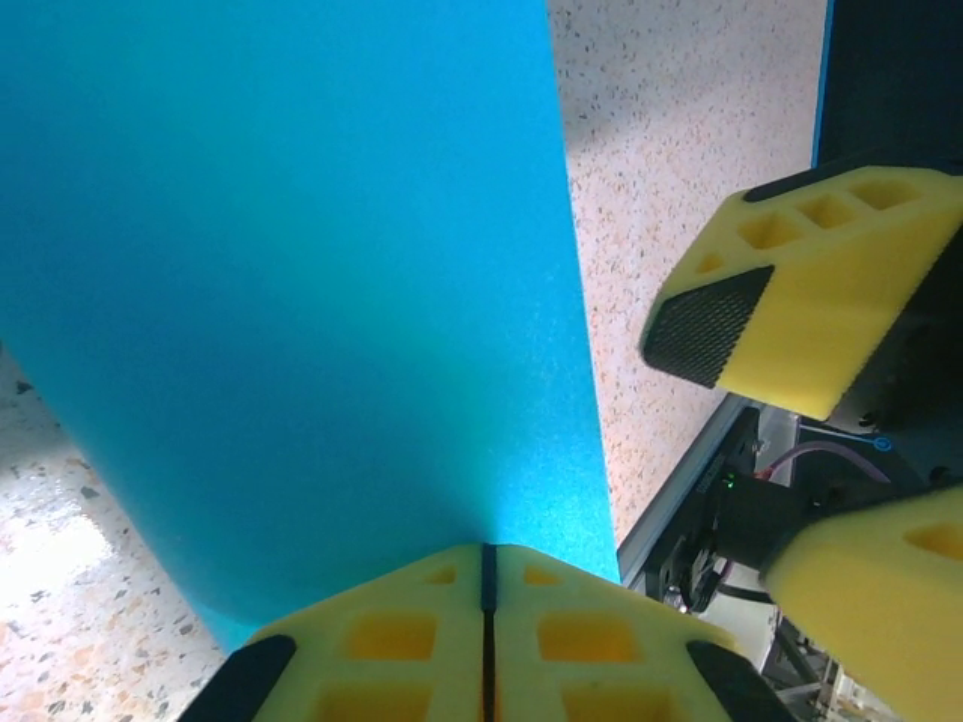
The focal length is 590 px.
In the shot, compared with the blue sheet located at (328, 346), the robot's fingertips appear lower.
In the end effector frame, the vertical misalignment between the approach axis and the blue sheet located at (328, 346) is 4.2 cm up.
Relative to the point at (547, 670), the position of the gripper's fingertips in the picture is higher.
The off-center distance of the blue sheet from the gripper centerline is 2.0 cm left.
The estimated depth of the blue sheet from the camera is 7.1 cm.
